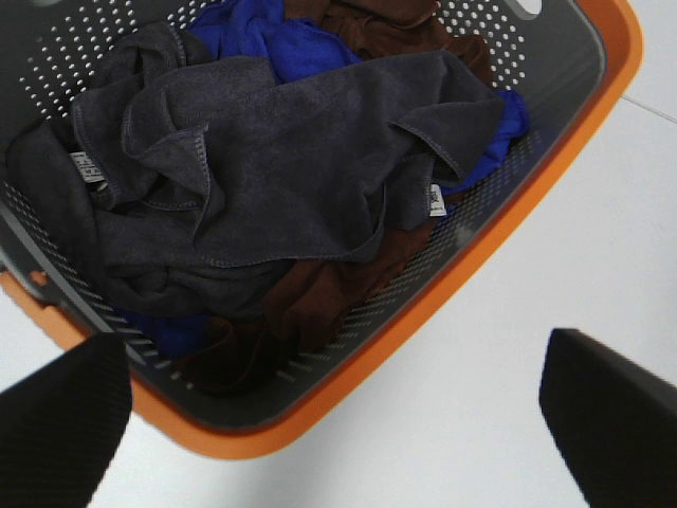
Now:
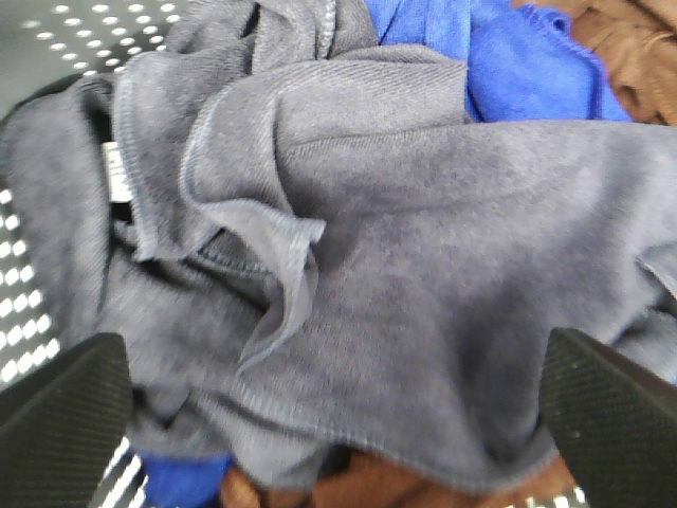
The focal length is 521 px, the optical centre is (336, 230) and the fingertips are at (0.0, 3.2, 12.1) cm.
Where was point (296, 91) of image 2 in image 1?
[175, 85]
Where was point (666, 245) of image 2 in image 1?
[403, 113]
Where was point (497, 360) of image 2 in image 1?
[340, 204]
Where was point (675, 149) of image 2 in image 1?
[388, 65]
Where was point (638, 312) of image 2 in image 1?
[402, 151]
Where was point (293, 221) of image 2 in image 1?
[191, 128]
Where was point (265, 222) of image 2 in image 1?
[178, 141]
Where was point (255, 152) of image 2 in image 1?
[162, 122]
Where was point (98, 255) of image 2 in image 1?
[87, 208]
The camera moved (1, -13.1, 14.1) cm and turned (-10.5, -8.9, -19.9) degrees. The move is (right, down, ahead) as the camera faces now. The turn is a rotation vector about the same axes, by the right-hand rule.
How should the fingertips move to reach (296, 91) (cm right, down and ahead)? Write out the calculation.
In image 1: (175, 85)
Lens distortion: small
With the camera's turn undone = (175, 85) rotated by (10.5, 8.9, 19.9) degrees = (328, -53)
Shift in y = -53 - 91 = -144 px
Pixels from centre = -53 - 230 = -283 px
Depth = (focal length * move down - pixels from centre * move ahead) / shift = (521 * (-13.1) - (-283) * 14.1) / (-144) = (-6825.1 - (-3990.3)) / (-144) = -2834.8 / (-144) = 19.7 cm
Right of the camera = (x - centre x) * depth / focal length = (296 - 336) * 19.7 / 521 = -1.5 cm
Down from the camera = (y - centre y) * depth / focal length = (91 - 230) * 19.7 / 521 = -5.3 cm
From the fingertips = (right, down, depth) - fingertips = (-1.5, -5.3, 19.7) - (0.0, 3.2, 12.1) = (-1.5, -8.5, 7.6) cm
Between the fingers? no
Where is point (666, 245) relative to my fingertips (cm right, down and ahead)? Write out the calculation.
In image 1: (403, 113)
Lens distortion: small
With the camera's turn undone = (403, 113) rotated by (10.5, 8.9, 19.9) degrees = (550, 50)
Shift in y = 50 - 245 = -195 px
Pixels from centre = 50 - 230 = -180 px
Depth = (focal length * move down - pixels from centre * move ahead) / shift = (521 * (-13.1) - (-180) * 14.1) / (-195) = (-6825.1 - (-2538)) / (-195) = -4287.1 / (-195) = 22.0 cm
Right of the camera = (x - centre x) * depth / focal length = (666 - 336) * 22.0 / 521 = 13.9 cm
Down from the camera = (y - centre y) * depth / focal length = (245 - 230) * 22.0 / 521 = 0.6 cm
From the fingertips = (right, down, depth) - fingertips = (13.9, 0.6, 22.0) - (0.0, 3.2, 12.1) = (13.9, -2.6, 9.9) cm
Between the fingers? no
